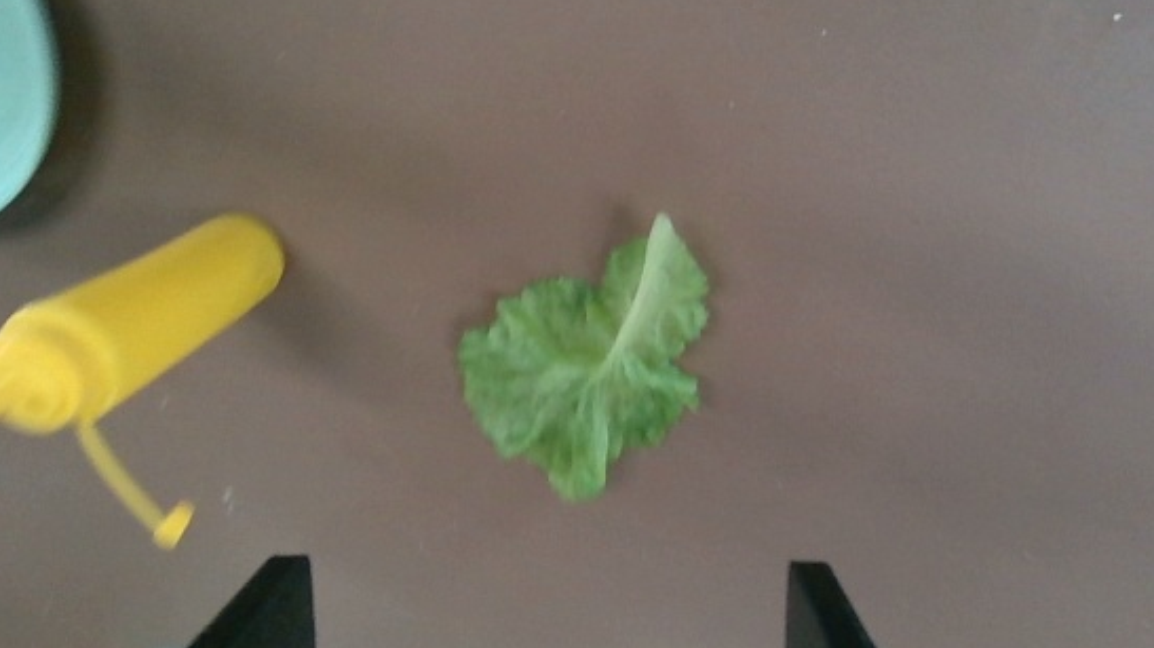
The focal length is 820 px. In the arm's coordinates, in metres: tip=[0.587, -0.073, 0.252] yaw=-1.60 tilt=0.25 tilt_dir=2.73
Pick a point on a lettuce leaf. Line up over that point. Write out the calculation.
Lettuce leaf: at (574, 383)
Going straight down, the gripper lands at: (631, 229)
Offset right in the picture ≈ -0.028 m
Offset up in the picture ≈ -0.078 m
Picture right, in the arm's axes = (cos(yaw), sin(yaw)) = (cos(-1.60), sin(-1.60)) = (-0.029, -1.000)
Picture up, in the arm's axes = (-sin(yaw), cos(yaw)) = (1.000, -0.029)
Move = offset right · picture right + offset up · picture up = -0.028 · (-0.029, -1.000) + (-0.078) · (1.000, -0.029) = (-0.077, 0.030) m
New position = tip + move = (0.587, -0.073) + (-0.077, 0.030) = (0.510, -0.043) m
Distance to move = √((-0.077)² + 0.030²) = 0.083 m
Lined up already (within 0.02 m)? 0.083 ≥ 0.02, so no
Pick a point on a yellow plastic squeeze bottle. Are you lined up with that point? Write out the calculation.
Yellow plastic squeeze bottle: at (72, 353)
Going straight down, the gripper lands at: (631, 229)
Offset right in the picture ≈ -0.194 m
Offset up in the picture ≈ -0.010 m
Picture right, in the arm's axes = (cos(yaw), sin(yaw)) = (cos(-1.60), sin(-1.60)) = (-0.029, -1.000)
Picture up, in the arm's axes = (-sin(yaw), cos(yaw)) = (1.000, -0.029)
Move = offset right · picture right + offset up · picture up = -0.194 · (-0.029, -1.000) + (-0.010) · (1.000, -0.029) = (-0.004, 0.194) m
New position = tip + move = (0.587, -0.073) + (-0.004, 0.194) = (0.583, 0.121) m
Distance to move = √((-0.004)² + 0.194²) = 0.194 m
Lined up (within 0.02 m)? 0.194 ≥ 0.02, so no
